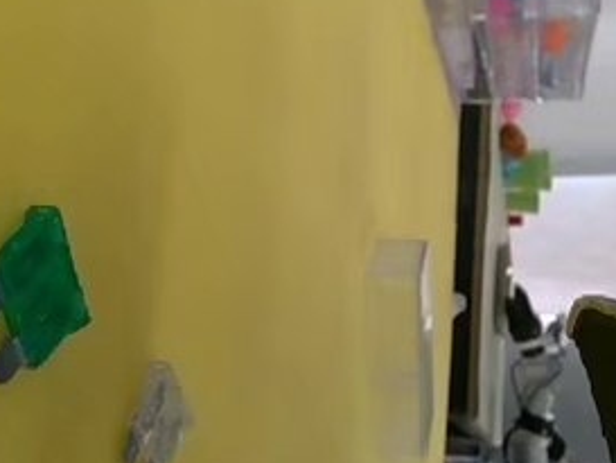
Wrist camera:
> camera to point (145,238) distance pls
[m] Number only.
0.149
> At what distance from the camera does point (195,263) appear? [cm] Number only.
17.2
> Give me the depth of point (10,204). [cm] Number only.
10.9
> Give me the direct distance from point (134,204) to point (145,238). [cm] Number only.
0.7
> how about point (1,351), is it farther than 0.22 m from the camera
No.
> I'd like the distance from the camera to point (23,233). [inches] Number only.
4.3
